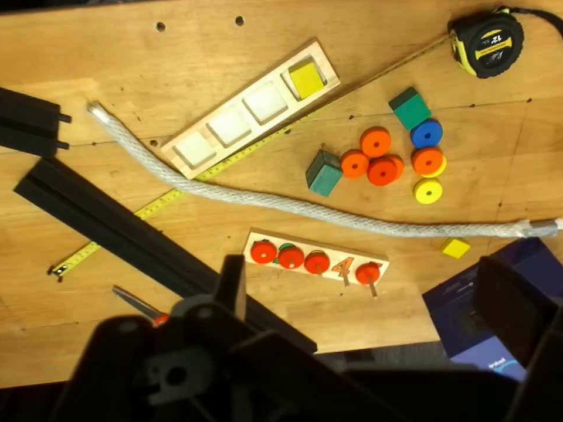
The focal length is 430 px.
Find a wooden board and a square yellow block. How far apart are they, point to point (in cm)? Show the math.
Wooden board: pixel (247, 115), depth ~ 48.9 cm
Square yellow block: pixel (307, 79), depth ~ 46.5 cm
Gap across the image ~ 7.4 cm
Depth gap = 48.9 - 46.5 = 2.4 cm
Distance = sqrt(gap across the image**2 + depth gap**2) = sqrt(7.4**2 + 2.4**2) = 7.8 cm
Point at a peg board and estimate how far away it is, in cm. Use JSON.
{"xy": [337, 263], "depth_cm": 63.9}
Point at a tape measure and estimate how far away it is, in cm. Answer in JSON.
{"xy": [488, 44], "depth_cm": 43.2}
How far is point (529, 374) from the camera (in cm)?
8.6
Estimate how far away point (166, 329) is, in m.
0.115
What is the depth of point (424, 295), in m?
0.700
